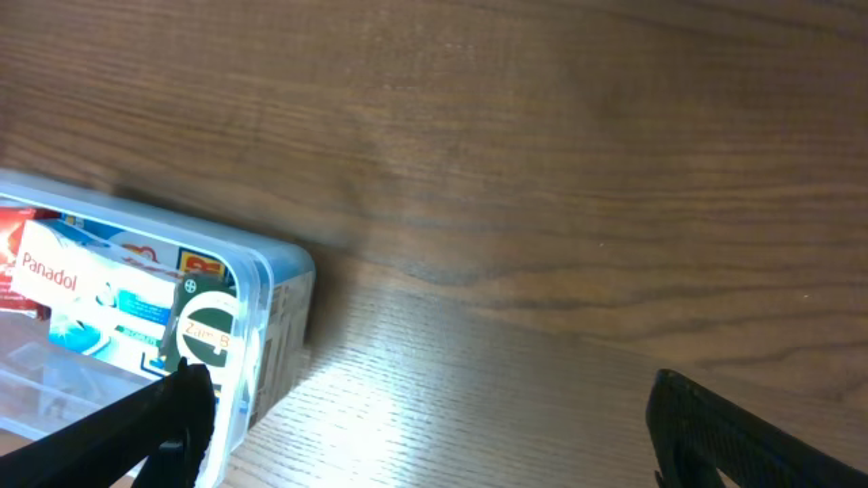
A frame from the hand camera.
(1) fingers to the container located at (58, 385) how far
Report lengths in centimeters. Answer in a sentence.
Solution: From the fingertips, the distance to the container located at (58, 385) comes to 36.2 cm.
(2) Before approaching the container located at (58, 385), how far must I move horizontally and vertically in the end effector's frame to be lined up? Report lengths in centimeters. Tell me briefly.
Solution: Shift 27.5 cm left and 15.8 cm down.
